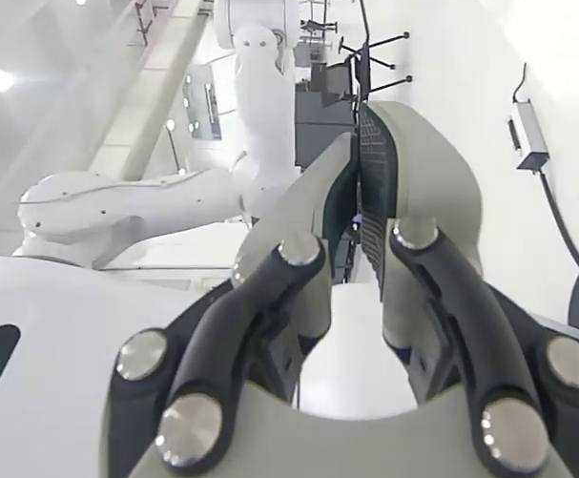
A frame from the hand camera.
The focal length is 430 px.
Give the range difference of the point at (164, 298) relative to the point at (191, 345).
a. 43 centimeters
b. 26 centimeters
a
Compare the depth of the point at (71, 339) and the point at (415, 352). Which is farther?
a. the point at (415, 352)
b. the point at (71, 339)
b
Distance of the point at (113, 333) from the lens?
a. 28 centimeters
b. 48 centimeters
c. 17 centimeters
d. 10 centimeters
b
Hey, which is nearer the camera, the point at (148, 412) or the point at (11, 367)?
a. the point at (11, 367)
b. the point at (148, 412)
b
